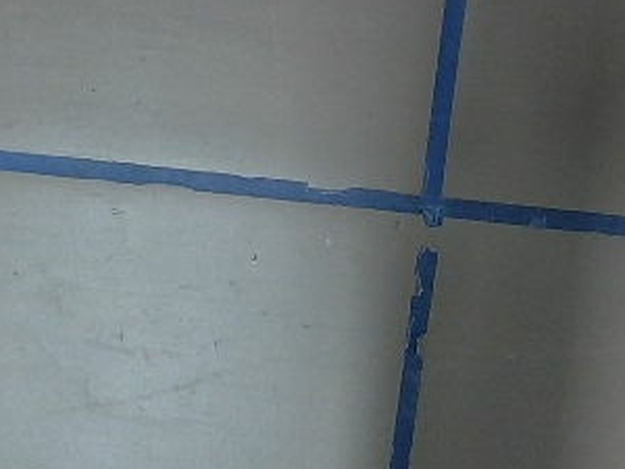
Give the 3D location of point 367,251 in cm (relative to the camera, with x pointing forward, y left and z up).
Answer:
(48.5, -2.7, -0.8)

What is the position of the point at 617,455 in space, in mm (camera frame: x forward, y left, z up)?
(503, -156, -113)

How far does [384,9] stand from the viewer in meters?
0.46

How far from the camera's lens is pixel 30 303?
491 millimetres

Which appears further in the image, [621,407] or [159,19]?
[621,407]

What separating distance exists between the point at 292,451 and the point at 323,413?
2.6 centimetres

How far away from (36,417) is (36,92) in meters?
0.17

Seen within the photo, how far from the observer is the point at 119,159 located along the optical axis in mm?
477

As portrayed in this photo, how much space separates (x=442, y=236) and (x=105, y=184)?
170 millimetres

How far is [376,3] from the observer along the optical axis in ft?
1.52

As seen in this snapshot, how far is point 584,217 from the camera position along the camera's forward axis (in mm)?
481

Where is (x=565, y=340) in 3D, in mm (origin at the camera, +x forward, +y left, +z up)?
(492, -127, -53)

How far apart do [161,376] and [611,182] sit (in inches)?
9.65

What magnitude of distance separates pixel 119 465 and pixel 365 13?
0.868 ft

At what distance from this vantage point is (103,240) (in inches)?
19.08

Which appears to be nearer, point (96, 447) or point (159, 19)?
point (159, 19)

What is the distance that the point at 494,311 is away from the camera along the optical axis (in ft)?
1.61

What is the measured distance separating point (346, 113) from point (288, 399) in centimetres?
14.9

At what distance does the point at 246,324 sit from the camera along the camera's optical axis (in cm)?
49.2

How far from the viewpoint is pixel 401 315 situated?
490mm
